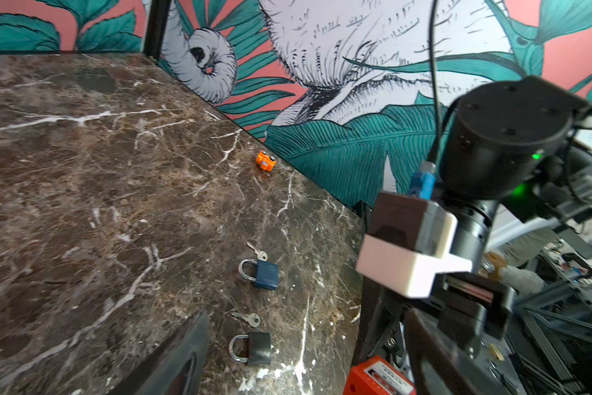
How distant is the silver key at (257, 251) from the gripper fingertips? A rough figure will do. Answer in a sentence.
Right now, the silver key at (257, 251) is 29 cm from the gripper tips.
